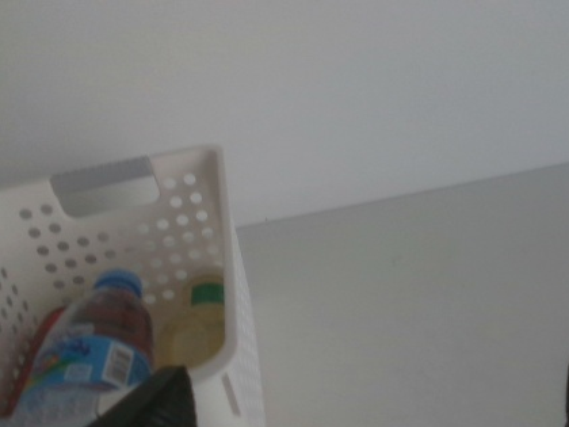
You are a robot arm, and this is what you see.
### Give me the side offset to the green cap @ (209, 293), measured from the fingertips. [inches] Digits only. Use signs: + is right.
-4.7

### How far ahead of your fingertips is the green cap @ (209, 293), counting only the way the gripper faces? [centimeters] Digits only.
31.1

